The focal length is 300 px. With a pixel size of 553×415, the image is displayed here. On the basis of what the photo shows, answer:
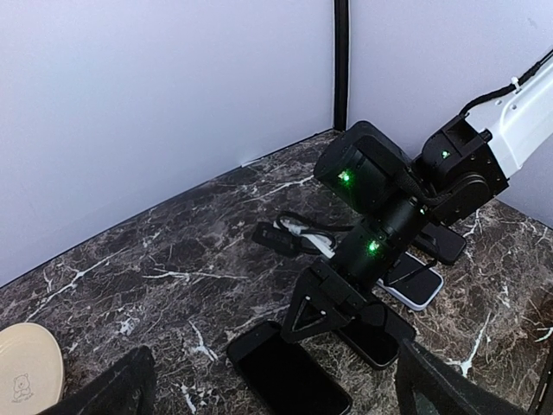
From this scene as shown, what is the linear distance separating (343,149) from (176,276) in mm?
320

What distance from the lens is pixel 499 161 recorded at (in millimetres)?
194

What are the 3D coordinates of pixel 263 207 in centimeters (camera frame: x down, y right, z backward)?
(-0.3, -1.2, -56.3)

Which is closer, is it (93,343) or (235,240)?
(93,343)

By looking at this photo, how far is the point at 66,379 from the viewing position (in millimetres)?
284

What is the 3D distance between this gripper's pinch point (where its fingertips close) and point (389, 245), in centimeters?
20.1

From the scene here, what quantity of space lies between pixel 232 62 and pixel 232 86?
0.053 metres

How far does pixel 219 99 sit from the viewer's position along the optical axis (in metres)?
0.611

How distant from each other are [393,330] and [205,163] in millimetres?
517

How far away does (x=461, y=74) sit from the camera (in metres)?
0.537

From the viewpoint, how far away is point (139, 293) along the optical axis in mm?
409

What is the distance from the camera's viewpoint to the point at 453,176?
21.4 centimetres

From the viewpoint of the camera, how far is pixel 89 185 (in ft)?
1.647

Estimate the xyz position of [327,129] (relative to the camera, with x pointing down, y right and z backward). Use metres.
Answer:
(-0.247, 0.181, -0.891)

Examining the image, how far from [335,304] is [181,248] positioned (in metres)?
0.308

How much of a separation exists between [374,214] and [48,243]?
0.588 meters

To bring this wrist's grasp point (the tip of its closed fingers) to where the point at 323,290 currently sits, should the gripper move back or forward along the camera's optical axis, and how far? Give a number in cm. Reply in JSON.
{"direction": "forward", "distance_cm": 17.1}

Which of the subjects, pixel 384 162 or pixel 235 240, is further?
pixel 235 240

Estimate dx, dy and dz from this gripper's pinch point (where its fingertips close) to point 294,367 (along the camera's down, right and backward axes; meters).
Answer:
(0.126, 0.025, -0.212)

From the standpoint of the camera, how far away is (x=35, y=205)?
17.29 inches

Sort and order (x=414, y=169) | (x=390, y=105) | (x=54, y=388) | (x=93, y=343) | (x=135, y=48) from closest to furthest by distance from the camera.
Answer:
1. (x=414, y=169)
2. (x=54, y=388)
3. (x=93, y=343)
4. (x=135, y=48)
5. (x=390, y=105)

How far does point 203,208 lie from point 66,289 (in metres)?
0.302

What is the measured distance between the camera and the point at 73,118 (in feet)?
1.415

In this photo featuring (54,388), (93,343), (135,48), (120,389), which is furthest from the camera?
(135,48)

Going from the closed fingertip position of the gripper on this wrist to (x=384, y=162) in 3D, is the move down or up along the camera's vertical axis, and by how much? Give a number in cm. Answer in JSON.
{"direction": "up", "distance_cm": 9.1}

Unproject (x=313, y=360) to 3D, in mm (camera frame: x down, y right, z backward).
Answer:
(174, 50, -309)

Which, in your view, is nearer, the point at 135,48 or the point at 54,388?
the point at 54,388
